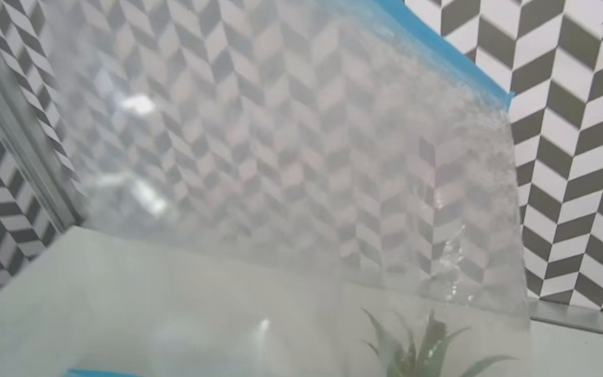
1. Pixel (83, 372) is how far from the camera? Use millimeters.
~377 mm
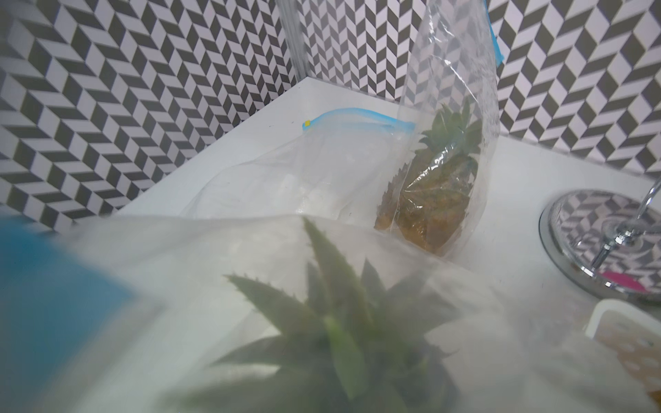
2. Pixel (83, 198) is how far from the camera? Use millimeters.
~384 mm
